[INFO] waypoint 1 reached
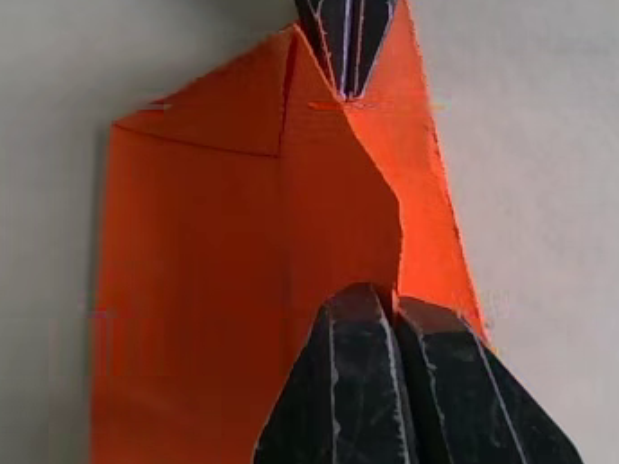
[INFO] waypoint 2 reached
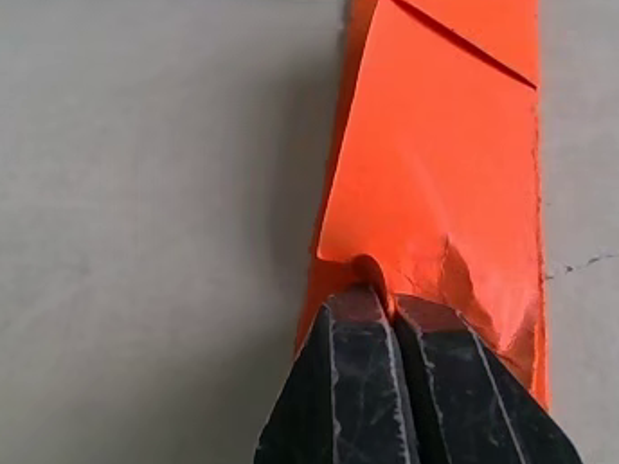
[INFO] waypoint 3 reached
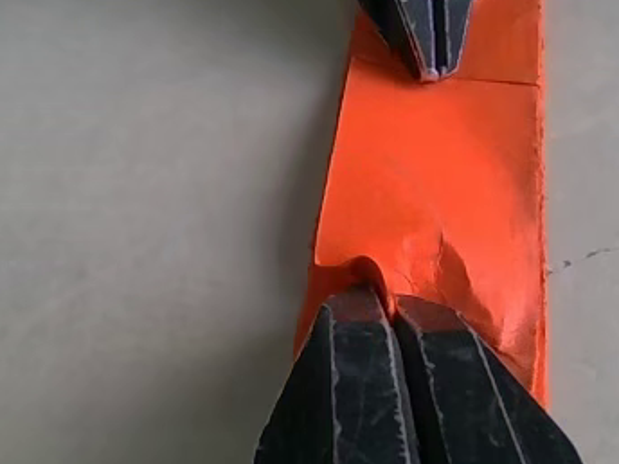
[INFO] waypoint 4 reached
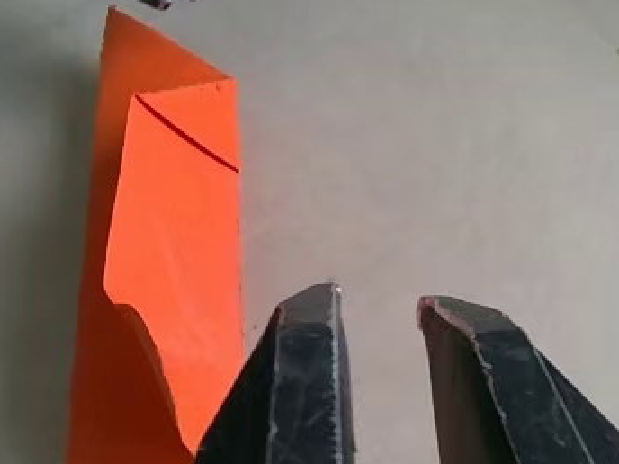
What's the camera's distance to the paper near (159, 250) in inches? Maybe 6.0 inches.
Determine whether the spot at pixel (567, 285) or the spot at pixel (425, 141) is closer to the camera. The closer one is the spot at pixel (567, 285).
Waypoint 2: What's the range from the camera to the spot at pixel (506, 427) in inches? I'd estimate 2.7 inches.
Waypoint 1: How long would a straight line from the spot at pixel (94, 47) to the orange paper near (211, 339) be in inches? They're about 2.8 inches apart.
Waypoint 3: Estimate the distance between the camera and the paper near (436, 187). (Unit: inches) Around 4.7 inches.
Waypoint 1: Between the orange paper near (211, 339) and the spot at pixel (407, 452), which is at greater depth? I'd go with the orange paper near (211, 339).
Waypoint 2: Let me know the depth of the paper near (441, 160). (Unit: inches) The camera is 4.7 inches from the paper near (441, 160).
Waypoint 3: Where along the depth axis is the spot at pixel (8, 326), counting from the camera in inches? Its depth is about 4.4 inches.
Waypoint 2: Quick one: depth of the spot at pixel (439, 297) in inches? It's 4.3 inches away.
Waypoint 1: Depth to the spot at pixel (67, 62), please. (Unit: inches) Somewhere near 5.9 inches.
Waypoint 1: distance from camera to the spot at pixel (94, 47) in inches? It's about 6.0 inches away.
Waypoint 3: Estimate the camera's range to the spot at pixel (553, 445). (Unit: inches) About 2.7 inches from the camera.
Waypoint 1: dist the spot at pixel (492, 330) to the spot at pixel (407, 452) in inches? Just about 3.4 inches.
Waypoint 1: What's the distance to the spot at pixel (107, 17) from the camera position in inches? Maybe 6.2 inches.
